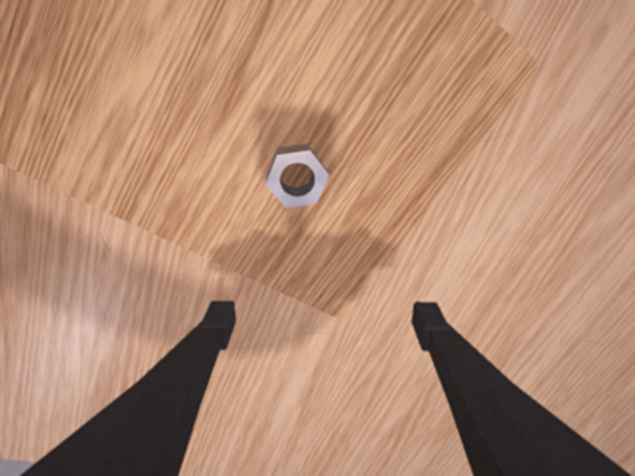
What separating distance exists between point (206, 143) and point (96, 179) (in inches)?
3.24

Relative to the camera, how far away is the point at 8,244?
0.920 ft

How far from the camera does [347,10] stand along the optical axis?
0.24m

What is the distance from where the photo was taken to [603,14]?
254mm

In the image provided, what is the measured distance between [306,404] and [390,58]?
33.3 centimetres

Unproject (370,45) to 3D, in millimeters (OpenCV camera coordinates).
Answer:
(34, -126, 246)

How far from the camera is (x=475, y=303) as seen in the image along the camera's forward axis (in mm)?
357

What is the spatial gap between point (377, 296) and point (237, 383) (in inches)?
6.42

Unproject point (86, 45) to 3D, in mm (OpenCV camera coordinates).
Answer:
(-140, -117, 229)

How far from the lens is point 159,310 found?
1.055ft

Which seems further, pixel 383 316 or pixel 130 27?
pixel 383 316

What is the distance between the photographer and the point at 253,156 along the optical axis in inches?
10.66

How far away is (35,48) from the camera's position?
227 mm

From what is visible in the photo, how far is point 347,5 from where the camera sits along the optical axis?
235mm

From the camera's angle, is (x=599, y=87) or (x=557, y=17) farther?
(x=599, y=87)

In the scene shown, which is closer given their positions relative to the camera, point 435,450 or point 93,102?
point 93,102

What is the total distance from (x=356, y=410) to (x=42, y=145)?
0.37 meters
